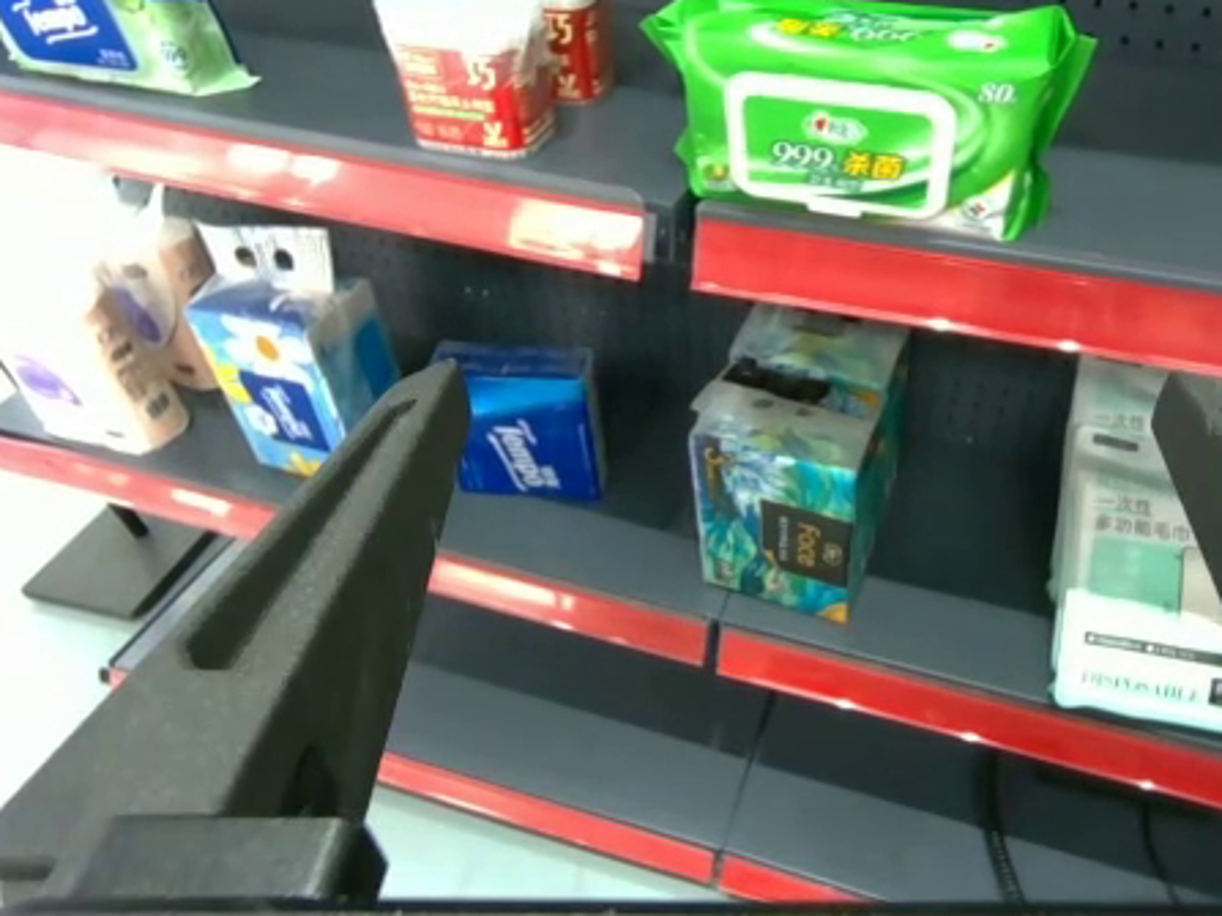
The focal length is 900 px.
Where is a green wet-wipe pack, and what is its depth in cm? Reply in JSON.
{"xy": [876, 108], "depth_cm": 42.3}
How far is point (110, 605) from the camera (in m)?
1.239
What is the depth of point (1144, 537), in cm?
70.7
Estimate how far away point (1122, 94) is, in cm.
60.7
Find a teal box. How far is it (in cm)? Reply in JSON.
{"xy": [299, 351], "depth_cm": 73.0}
